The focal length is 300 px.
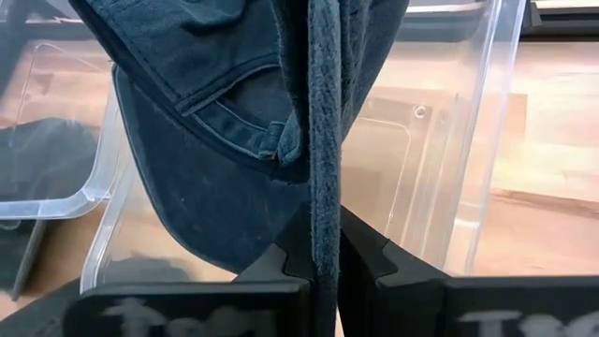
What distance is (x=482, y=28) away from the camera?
283 millimetres

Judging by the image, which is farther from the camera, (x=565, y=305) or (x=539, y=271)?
(x=539, y=271)

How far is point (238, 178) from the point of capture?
156 mm

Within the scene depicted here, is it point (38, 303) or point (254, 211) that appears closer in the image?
point (254, 211)

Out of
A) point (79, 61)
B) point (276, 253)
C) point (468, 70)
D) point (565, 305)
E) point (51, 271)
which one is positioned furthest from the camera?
point (79, 61)

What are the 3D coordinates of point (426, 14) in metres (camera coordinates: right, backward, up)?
(0.125, -0.294, 0.149)

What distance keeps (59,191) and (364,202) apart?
0.364 m

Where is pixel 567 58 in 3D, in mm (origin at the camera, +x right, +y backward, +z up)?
(233, -261, 94)

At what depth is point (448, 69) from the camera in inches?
11.31

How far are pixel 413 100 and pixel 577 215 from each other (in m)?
0.157

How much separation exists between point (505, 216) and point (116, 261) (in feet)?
1.270

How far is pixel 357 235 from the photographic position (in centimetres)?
8.0

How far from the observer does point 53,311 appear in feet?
0.931

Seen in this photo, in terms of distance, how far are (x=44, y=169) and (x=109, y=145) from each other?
0.913ft

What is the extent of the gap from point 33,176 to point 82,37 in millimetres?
225

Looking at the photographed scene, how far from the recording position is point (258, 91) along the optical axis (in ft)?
0.530

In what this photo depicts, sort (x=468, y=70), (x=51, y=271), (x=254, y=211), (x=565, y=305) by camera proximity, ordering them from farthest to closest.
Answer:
1. (x=51, y=271)
2. (x=468, y=70)
3. (x=254, y=211)
4. (x=565, y=305)

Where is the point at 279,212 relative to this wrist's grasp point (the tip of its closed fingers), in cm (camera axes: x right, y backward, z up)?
(-2.0, -4.0, -0.4)

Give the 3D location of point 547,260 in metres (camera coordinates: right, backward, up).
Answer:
(0.191, -0.231, -0.071)

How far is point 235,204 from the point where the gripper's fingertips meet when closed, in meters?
0.064

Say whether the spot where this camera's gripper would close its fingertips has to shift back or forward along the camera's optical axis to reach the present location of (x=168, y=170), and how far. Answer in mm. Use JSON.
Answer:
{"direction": "forward", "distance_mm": 52}

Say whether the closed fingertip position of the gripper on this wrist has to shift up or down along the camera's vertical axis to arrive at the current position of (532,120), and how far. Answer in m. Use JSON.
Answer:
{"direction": "up", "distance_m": 0.059}

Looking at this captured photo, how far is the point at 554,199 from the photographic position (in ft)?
0.785

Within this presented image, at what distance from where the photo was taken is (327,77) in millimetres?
65

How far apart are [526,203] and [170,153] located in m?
0.268

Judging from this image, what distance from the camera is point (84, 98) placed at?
0.431m

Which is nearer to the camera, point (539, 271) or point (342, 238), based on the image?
point (342, 238)
